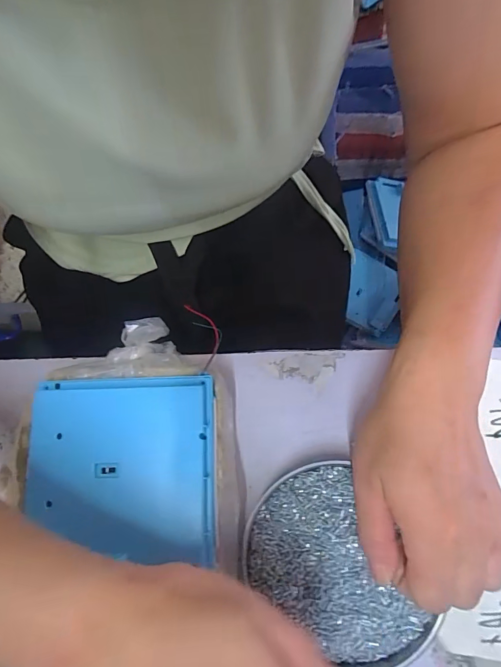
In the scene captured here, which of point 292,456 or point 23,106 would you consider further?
point 292,456

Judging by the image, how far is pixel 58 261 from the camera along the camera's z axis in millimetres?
410

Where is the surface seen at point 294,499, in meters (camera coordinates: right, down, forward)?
(0.032, 0.124, 0.276)

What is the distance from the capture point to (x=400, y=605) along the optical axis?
247mm

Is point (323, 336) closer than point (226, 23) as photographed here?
No

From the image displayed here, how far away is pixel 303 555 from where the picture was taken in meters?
0.261

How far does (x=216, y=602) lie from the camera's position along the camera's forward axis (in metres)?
0.161

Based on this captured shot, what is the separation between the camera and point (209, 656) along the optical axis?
14.4 centimetres

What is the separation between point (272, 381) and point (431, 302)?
131mm

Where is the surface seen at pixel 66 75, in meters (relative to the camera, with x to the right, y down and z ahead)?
(-0.087, -0.118, 0.191)

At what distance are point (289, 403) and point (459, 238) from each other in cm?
16.2

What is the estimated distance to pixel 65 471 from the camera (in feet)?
0.805

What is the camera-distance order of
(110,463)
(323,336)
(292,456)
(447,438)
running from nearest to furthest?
1. (447,438)
2. (110,463)
3. (292,456)
4. (323,336)

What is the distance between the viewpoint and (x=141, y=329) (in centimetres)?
29.1

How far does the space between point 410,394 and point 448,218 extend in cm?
12.3

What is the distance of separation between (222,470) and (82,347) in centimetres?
25.6

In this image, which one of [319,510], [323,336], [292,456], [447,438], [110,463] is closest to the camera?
[447,438]

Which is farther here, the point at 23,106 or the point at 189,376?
the point at 189,376

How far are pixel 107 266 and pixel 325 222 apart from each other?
0.256m

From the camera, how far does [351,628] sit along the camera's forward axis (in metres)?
0.243

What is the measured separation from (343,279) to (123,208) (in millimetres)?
307

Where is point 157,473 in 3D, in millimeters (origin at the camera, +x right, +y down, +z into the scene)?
(-62, 94, 243)

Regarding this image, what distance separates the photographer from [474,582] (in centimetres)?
21.0
